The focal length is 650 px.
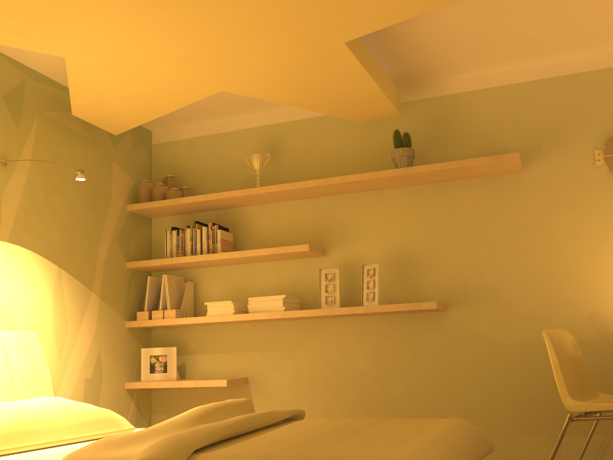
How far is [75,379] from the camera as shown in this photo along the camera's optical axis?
3.85 m

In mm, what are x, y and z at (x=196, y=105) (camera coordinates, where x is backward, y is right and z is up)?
(-4418, -744, 843)

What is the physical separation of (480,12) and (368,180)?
3.75 ft

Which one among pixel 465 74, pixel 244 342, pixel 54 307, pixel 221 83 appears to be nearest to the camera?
pixel 221 83

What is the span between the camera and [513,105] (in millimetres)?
3959

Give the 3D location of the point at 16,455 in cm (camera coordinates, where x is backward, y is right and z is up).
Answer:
(-243, -108, -85)

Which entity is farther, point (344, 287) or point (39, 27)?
point (344, 287)

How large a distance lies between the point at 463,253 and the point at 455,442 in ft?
6.17

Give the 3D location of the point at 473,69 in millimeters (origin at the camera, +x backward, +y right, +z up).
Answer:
(-3997, 1036, 990)

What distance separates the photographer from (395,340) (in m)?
3.98

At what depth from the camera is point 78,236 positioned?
4.00 metres

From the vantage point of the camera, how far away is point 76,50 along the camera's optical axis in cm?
306

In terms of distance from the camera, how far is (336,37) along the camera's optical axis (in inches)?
119

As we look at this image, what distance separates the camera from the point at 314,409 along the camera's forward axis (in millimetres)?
4094

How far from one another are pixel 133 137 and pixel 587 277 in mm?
3150

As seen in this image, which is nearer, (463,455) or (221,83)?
(463,455)

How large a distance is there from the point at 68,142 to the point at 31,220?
602 millimetres

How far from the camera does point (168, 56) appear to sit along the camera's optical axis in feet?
10.3

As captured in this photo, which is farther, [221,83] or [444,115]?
[444,115]

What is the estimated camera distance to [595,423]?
10.7ft

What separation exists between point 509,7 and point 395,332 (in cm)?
196

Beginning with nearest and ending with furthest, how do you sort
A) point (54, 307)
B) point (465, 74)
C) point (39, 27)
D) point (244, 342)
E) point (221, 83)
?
point (39, 27) → point (221, 83) → point (54, 307) → point (465, 74) → point (244, 342)

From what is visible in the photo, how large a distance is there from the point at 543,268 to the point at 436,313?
68 cm
